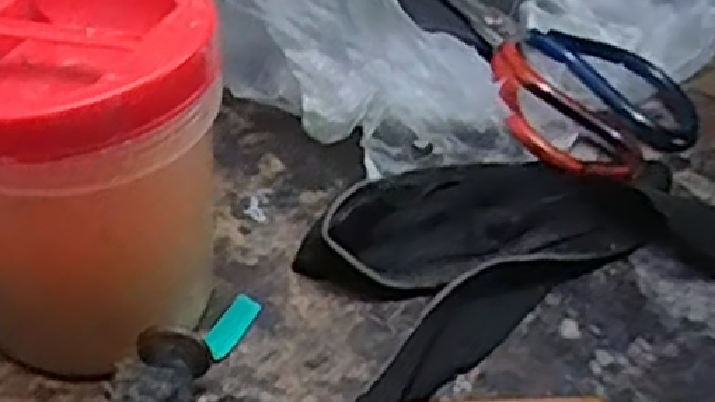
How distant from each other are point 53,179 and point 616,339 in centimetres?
25.6

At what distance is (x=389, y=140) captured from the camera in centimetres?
52.7

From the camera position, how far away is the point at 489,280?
46.9 centimetres

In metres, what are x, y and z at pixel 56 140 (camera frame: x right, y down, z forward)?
(-0.102, -0.020, 0.336)

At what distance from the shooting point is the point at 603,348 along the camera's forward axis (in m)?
0.458

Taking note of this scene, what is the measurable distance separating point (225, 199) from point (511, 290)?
0.152 meters

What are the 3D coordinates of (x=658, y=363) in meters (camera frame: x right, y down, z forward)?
(0.128, 0.070, 0.455)

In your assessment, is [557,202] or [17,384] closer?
[17,384]

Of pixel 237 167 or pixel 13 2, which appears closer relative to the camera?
pixel 13 2

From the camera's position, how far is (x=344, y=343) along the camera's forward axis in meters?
0.452

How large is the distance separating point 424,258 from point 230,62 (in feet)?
0.551

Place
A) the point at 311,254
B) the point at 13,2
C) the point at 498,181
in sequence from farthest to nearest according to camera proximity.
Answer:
the point at 498,181 > the point at 311,254 > the point at 13,2

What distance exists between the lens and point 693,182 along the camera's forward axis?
0.547 m

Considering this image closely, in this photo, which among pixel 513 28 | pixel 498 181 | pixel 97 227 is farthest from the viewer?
pixel 513 28

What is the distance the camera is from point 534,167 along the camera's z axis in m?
0.532

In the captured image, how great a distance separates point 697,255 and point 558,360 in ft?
0.309

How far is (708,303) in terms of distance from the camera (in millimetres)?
484

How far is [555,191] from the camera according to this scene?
19.84 inches

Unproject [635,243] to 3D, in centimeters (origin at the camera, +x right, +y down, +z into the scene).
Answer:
(13.0, 2.0, 49.6)

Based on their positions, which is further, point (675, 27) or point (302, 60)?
point (675, 27)

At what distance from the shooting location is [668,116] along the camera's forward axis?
22.89 inches

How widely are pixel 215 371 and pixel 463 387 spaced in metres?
0.106

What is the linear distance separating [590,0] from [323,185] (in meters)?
0.203
